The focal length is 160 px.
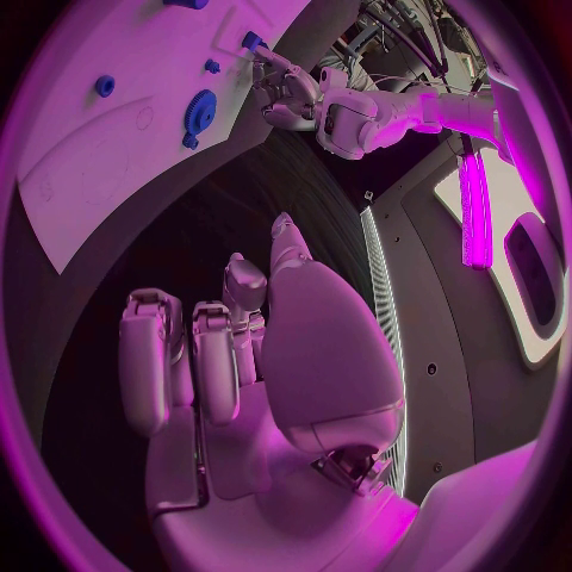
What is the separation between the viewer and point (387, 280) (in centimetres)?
172.9

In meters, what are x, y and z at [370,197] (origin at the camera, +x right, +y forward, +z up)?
(1.678, 2.600, 1.334)

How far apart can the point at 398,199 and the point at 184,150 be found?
2.921 m

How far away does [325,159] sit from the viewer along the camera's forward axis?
2.383 meters

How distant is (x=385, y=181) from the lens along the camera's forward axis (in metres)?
2.336

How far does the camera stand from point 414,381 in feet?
3.390

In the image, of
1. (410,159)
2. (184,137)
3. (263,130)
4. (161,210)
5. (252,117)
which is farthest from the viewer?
(410,159)

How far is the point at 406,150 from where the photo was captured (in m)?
1.875

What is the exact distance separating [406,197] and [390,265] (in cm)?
106.4

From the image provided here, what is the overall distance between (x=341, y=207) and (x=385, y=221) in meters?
0.788

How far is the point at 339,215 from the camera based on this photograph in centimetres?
195.1

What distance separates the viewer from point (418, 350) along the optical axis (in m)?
1.109

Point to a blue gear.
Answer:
(199,111)

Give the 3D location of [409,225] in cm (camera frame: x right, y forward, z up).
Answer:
(173.5, 171.7, 64.7)

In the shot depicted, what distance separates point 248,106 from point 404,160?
10.185 feet

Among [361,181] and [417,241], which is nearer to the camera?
[417,241]

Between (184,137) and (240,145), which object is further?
(240,145)

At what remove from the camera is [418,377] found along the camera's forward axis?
1.016 m
